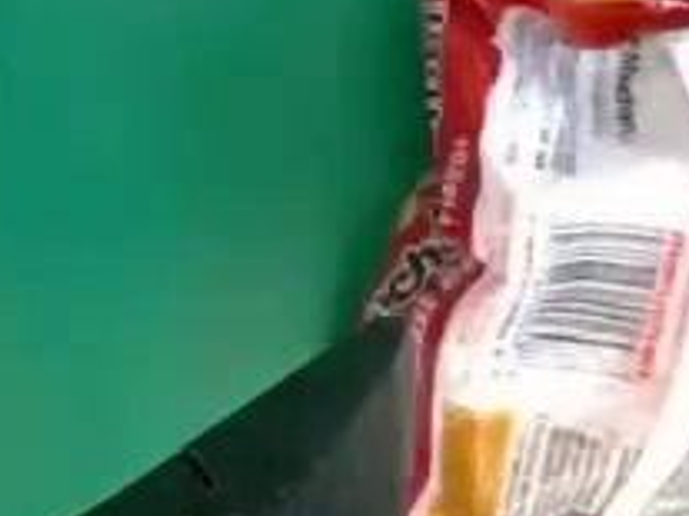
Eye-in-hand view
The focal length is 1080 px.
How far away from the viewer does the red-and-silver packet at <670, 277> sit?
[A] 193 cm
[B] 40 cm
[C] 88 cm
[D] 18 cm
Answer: D
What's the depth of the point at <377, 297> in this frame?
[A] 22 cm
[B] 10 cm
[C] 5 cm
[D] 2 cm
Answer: A
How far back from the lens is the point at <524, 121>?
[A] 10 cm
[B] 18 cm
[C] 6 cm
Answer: B
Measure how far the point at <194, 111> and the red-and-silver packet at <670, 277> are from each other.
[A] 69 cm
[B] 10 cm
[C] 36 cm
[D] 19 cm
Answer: B
